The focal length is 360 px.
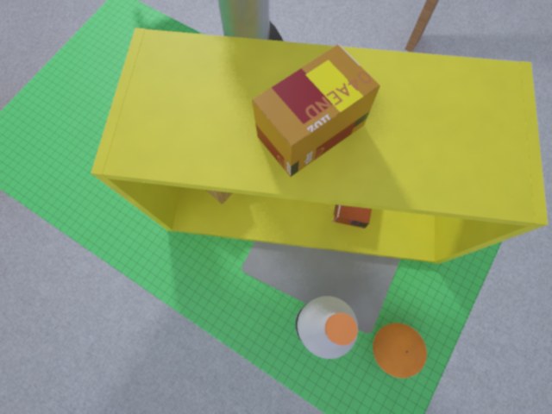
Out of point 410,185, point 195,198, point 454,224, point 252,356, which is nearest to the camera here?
point 410,185

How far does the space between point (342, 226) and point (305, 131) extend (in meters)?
0.360

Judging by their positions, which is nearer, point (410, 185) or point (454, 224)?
point (410, 185)

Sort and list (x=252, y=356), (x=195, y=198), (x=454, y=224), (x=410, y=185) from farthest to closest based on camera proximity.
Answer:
1. (x=195, y=198)
2. (x=252, y=356)
3. (x=454, y=224)
4. (x=410, y=185)

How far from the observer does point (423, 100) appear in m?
0.438

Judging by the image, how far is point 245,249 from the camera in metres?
0.678

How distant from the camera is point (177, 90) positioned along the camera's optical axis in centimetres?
45.0

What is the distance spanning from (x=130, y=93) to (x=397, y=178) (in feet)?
1.130

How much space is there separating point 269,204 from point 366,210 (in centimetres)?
18.3

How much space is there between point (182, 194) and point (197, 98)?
0.288 m

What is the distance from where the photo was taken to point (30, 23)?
6.623 ft

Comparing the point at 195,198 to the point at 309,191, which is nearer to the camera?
the point at 309,191

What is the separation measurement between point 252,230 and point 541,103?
6.098ft

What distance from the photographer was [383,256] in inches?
26.16

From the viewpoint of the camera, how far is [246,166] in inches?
16.42

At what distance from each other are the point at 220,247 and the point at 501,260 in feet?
4.624

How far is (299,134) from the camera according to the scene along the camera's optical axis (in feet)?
1.119

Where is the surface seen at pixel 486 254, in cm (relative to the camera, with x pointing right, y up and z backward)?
(39.4, -8.9, -66.4)

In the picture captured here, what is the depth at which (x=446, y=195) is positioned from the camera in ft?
1.313

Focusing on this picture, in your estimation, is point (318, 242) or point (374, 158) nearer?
point (374, 158)

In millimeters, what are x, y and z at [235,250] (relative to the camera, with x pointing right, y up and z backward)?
(-76, -83, -678)

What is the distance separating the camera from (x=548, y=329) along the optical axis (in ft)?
4.816

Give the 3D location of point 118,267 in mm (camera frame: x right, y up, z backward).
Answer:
(-298, -115, -673)
